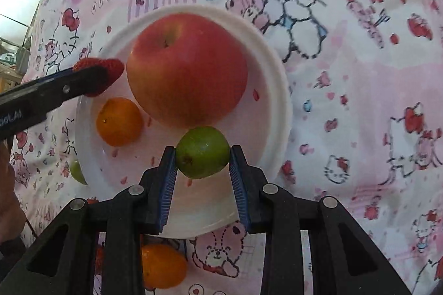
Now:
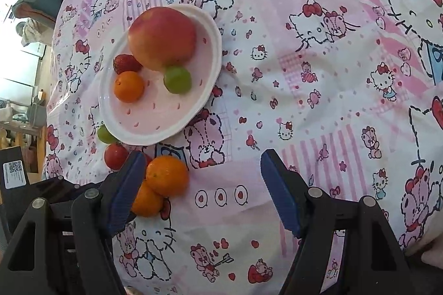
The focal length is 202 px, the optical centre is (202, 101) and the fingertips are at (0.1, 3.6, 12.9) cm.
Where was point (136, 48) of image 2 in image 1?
[140, 90]
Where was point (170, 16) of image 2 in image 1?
[211, 48]
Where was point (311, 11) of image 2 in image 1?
[414, 125]
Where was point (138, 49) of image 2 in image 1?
[143, 93]
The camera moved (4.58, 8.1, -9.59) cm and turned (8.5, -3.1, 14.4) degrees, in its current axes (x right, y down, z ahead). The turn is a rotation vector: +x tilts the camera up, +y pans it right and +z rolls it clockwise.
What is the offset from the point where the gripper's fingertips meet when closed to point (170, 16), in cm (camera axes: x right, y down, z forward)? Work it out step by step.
Same point in image 1: (211, 48)
Lens distortion: too large to triangulate
Estimated depth ≈ 21.1 cm
Right of the camera ≈ -3.6 cm
Down from the camera ≈ -9.5 cm
Offset = (right, down, depth) - fingertips = (-3.6, -9.5, 21.1) - (0.1, 3.6, 12.9) = (-3.7, -13.1, 8.2) cm
Between the fingers? no
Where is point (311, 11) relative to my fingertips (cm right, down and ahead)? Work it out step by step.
Same point in image 1: (414, 125)
Lens distortion: too large to triangulate
Estimated depth ≈ 17.1 cm
Right of the camera ≈ 11.2 cm
Down from the camera ≈ -9.2 cm
Offset = (right, down, depth) - fingertips = (11.2, -9.2, 17.1) - (0.1, 3.6, 12.9) = (11.1, -12.8, 4.2) cm
Between the fingers? no
